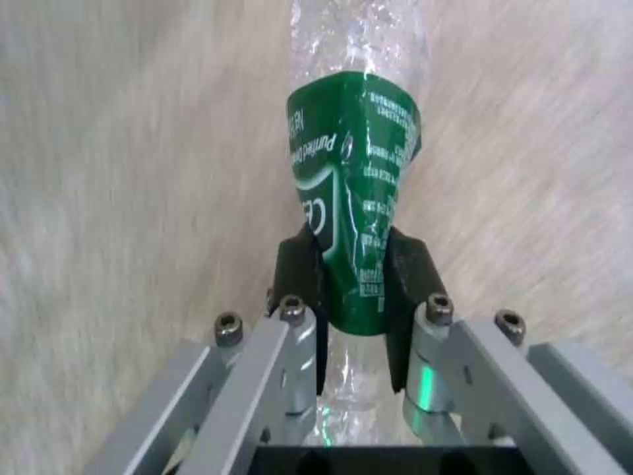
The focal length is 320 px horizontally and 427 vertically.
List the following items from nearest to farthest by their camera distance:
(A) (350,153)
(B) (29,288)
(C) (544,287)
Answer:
(A) (350,153) → (B) (29,288) → (C) (544,287)

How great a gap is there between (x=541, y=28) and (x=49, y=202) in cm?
38.6

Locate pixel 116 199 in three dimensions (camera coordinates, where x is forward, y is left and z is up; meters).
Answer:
(0.193, 0.122, 0.018)

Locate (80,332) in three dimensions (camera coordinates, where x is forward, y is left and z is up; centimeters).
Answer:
(18.4, 13.7, -4.0)

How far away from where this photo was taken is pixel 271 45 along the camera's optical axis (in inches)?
8.78

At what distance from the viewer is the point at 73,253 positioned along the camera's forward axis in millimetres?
186

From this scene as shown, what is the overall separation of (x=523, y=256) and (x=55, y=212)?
0.329 metres

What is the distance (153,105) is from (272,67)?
0.079 m

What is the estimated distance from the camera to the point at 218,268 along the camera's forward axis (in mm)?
204

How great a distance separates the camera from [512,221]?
260 millimetres

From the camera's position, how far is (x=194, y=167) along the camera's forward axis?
0.205 meters

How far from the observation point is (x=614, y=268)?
0.922 feet

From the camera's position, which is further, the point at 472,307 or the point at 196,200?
the point at 472,307

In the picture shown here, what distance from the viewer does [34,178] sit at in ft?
0.604

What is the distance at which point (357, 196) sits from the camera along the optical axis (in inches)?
4.11

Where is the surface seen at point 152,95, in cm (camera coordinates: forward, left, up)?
(20.2, 10.4, 6.8)

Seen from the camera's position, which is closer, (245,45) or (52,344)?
(52,344)

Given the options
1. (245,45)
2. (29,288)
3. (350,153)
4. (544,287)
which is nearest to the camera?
(350,153)

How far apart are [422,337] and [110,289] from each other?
0.183 m

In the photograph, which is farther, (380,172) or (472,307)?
(472,307)

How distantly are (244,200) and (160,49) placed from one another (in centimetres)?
9.0

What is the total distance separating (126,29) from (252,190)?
109 millimetres

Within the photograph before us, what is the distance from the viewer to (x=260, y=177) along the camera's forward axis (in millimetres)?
214
